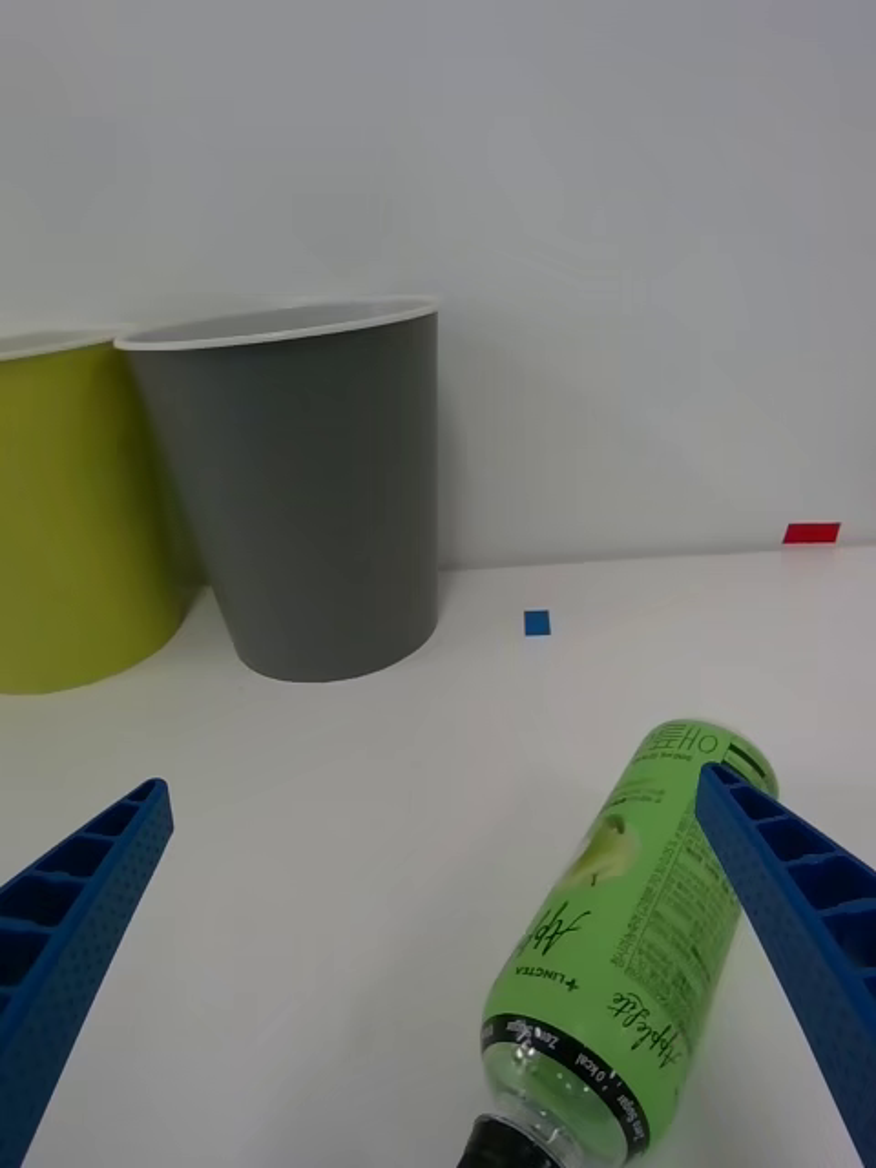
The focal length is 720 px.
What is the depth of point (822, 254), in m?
0.52
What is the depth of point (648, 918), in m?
0.23
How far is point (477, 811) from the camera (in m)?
0.37
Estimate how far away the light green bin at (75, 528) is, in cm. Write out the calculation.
Actual span ≈ 24.0 cm
Edges: (101, 334), (101, 677)
Span in pixels = 677 − 334 = 343 px
Distance from the camera = focal length × actual span ÷ span in pixels = 720 × 24.0 ÷ 343 = 50.4 cm
